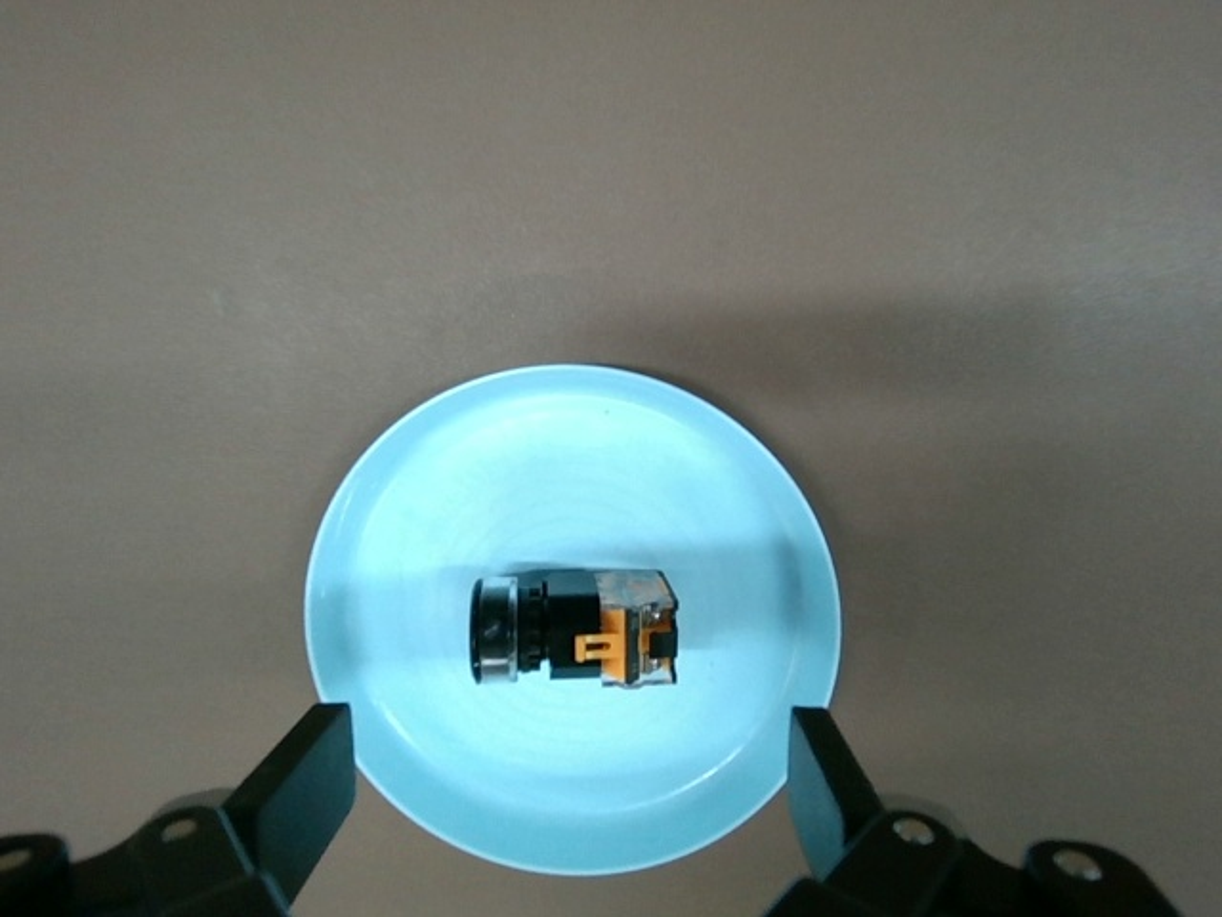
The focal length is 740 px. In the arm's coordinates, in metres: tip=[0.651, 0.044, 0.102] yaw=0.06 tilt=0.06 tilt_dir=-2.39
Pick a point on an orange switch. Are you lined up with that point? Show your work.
Orange switch: pixel (575, 629)
Spot straight below the gripper: (595, 635)
Error right in the image ≈ -0.007 m
Error up in the image ≈ 0.001 m
Image right, in the arm's axes = (cos(yaw), sin(yaw)) = (cos(0.06), sin(0.06)) = (0.998, 0.060)
Image up, in the arm's axes = (-sin(yaw), cos(yaw)) = (-0.060, 0.998)
Move = error right · image right + error up · image up = -0.007 · (0.998, 0.060) + 0.001 · (-0.060, 0.998) = (-0.007, 0.001) m
New position = tip + move = (0.651, 0.044) + (-0.007, 0.001) = (0.644, 0.045) m
Distance to move = √((-0.007)² + 0.001²) = 0.007 m
Lined up (within 0.02 m)? 0.007 < 0.02, so yes
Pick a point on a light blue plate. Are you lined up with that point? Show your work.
Light blue plate: pixel (422, 518)
Spot straight below the gripper: (595, 635)
Error right in the image ≈ -0.063 m
Error up in the image ≈ 0.032 m
Image right, in the arm's axes = (cos(yaw), sin(yaw)) = (cos(0.06), sin(0.06)) = (0.998, 0.060)
Image up, in the arm's axes = (-sin(yaw), cos(yaw)) = (-0.060, 0.998)
Move = error right · image right + error up · image up = -0.063 · (0.998, 0.060) + 0.032 · (-0.060, 0.998) = (-0.065, 0.028) m
New position = tip + move = (0.651, 0.044) + (-0.065, 0.028) = (0.586, 0.072) m
Distance to move = √((-0.065)² + 0.028²) = 0.071 m
Lined up (within 0.02 m)? 0.071 ≥ 0.02, so no
